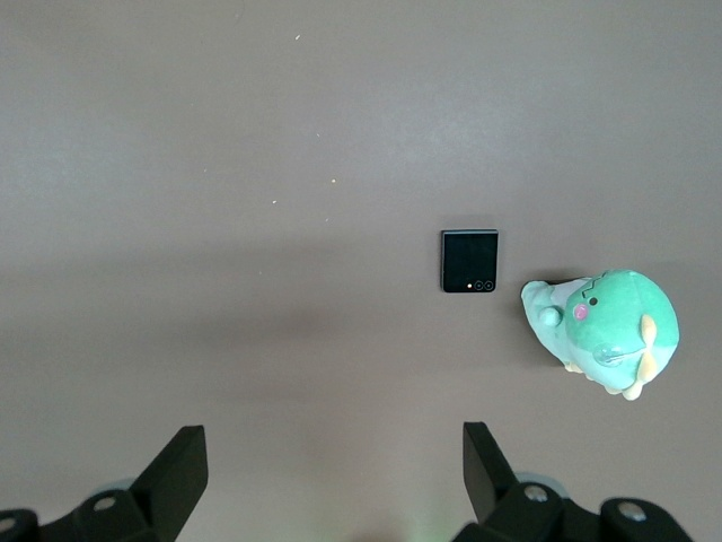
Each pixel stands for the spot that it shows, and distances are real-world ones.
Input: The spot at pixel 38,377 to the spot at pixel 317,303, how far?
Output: 431 millimetres
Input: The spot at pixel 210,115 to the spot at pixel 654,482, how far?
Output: 820 millimetres
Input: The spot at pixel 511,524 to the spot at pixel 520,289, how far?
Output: 532 millimetres
